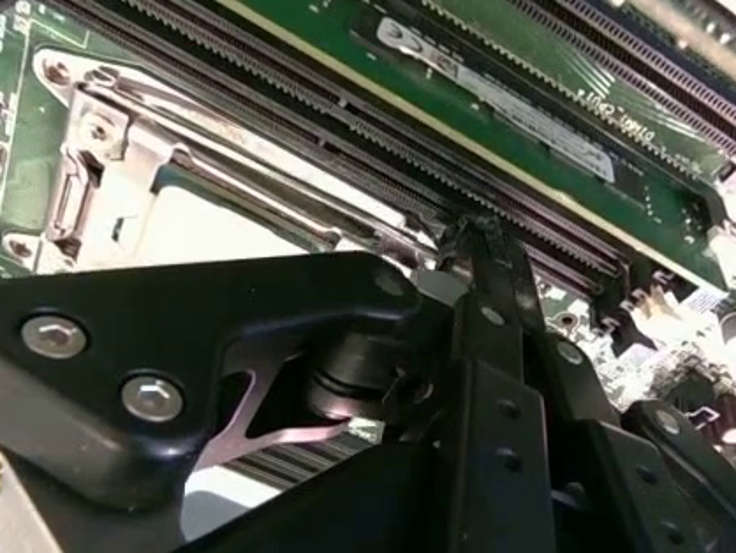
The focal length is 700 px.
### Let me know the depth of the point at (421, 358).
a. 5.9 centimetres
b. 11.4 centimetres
b

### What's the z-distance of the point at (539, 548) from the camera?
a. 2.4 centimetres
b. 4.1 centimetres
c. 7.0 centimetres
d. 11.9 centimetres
c

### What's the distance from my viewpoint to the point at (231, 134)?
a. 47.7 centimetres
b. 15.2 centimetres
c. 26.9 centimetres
b

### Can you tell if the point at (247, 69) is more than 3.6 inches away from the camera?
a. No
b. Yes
b

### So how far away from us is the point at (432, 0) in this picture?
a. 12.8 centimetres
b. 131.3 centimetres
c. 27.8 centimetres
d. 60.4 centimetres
a

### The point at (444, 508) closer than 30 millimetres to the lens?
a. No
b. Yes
a

